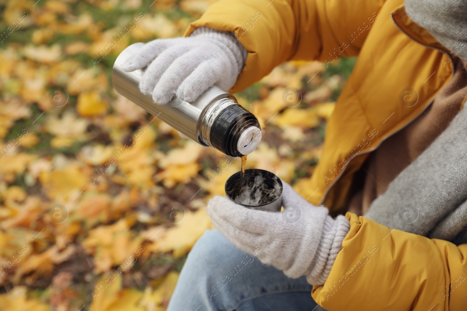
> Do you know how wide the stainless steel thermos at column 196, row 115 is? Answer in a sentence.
That'd be about 2.7 inches.
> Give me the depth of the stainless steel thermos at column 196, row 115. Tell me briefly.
Approximately 27.3 inches.
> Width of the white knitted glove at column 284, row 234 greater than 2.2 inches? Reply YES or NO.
YES
